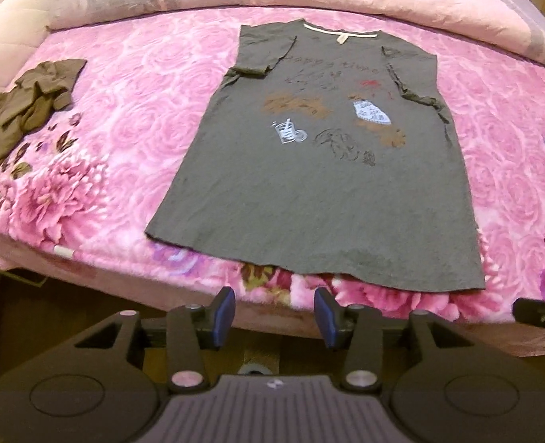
What's the camera depth reading for the point at column 249, row 91?

Approximately 0.505 meters.

Any idea how far the point at column 420, row 172 is from the point at column 274, row 281?

Approximately 0.284 meters.

What's the camera's distance to the point at column 336, row 172?

Approximately 0.427 meters.

Tell me the distance between the point at column 336, row 172 and the point at column 249, row 91.

Approximately 0.229 meters.

Please report the distance between the lens and the point at column 400, row 7.

Approximately 0.581 meters.

Say the depth of the point at column 348, row 189.

Approximately 0.416 meters.

Tell me how far into the scene the point at column 134, row 71 sits, measured from the camera.

Approximately 0.581 meters.

